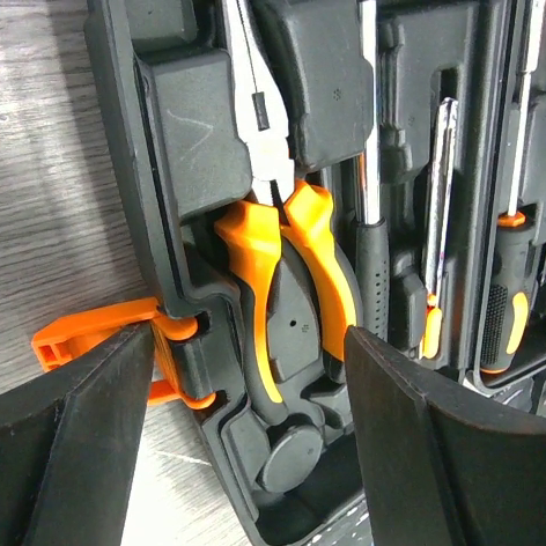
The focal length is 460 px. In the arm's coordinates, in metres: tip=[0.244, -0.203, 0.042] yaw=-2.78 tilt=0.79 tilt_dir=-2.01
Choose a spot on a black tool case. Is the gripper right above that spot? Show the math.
Black tool case: pixel (290, 477)
Spot straight below the gripper: (249, 330)
Offset right in the picture ≈ 0.030 m
Offset up in the picture ≈ -0.087 m
Picture right, in the arm's axes = (cos(yaw), sin(yaw)) = (cos(-2.78), sin(-2.78)) = (-0.935, -0.354)
Picture up, in the arm's axes = (-sin(yaw), cos(yaw)) = (0.354, -0.935)
Move = offset right * picture right + offset up * picture up = 0.030 * (-0.935, -0.354) + (-0.087) * (0.354, -0.935) = (-0.059, 0.071) m
New position = tip + move = (0.244, -0.203) + (-0.059, 0.071) = (0.185, -0.132) m
Distance to move = sqrt((-0.059)^2 + 0.071^2) = 0.092 m
Lined up (within 0.02 m)? 0.092 >= 0.02, so no
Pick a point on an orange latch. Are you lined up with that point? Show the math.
Orange latch: pixel (61, 341)
Spot straight below the gripper: (249, 330)
Offset right in the picture ≈ -0.054 m
Offset up in the picture ≈ 0.003 m
Picture right, in the arm's axes = (cos(yaw), sin(yaw)) = (cos(-2.78), sin(-2.78)) = (-0.935, -0.354)
Picture up, in the arm's axes = (-sin(yaw), cos(yaw)) = (0.354, -0.935)
Move = offset right * picture right + offset up * picture up = -0.054 * (-0.935, -0.354) + 0.003 * (0.354, -0.935) = (0.052, 0.016) m
New position = tip + move = (0.244, -0.203) + (0.052, 0.016) = (0.296, -0.187) m
Distance to move = sqrt(0.052^2 + 0.016^2) = 0.054 m
Lined up (within 0.02 m)? 0.054 >= 0.02, so no
